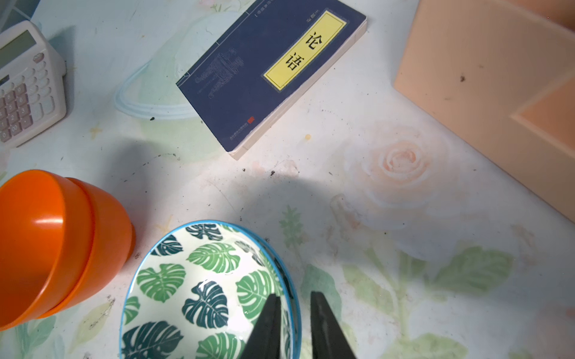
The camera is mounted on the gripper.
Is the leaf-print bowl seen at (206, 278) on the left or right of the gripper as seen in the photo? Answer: left
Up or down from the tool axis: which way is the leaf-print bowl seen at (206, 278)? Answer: down
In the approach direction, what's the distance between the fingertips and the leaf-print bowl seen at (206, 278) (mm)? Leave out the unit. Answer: 52
